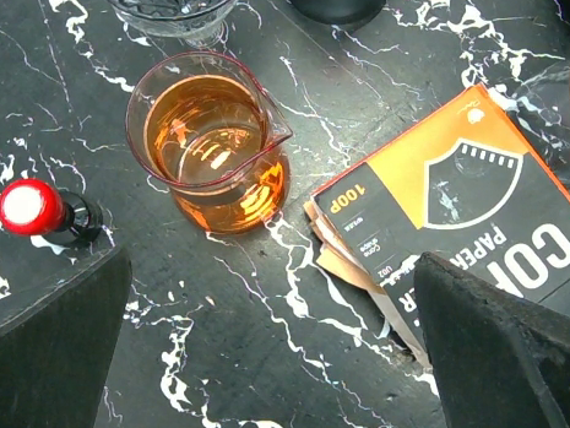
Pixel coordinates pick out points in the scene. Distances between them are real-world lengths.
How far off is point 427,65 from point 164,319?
27.7cm

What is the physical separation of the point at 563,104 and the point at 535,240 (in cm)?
8.6

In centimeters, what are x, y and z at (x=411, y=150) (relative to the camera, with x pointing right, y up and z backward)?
(8.0, 4.1, -30.7)

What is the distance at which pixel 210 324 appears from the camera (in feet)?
1.142

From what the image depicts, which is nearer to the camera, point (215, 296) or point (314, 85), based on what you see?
point (215, 296)

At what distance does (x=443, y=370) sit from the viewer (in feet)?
0.407

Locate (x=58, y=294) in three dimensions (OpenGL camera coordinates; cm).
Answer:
(-4.9, -1.8, -10.3)

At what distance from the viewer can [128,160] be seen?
0.369 meters

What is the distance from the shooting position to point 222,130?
0.371 meters

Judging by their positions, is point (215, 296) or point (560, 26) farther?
point (560, 26)

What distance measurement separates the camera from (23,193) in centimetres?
28.8

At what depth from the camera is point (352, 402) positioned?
1.107ft

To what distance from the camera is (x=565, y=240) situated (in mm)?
297

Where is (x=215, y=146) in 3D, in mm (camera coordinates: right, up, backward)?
(-54, 52, -368)

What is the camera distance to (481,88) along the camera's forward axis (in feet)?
1.022

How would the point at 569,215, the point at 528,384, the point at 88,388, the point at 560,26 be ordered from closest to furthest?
the point at 528,384
the point at 88,388
the point at 569,215
the point at 560,26

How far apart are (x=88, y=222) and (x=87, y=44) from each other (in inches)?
5.92

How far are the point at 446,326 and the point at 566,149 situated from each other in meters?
0.252

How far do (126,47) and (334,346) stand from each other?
28.4cm

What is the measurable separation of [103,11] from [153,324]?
0.256 m

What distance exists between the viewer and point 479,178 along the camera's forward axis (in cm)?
30.4

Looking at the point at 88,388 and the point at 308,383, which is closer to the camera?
the point at 88,388

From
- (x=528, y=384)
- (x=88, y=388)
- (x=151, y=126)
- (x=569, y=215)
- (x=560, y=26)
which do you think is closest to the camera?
(x=528, y=384)
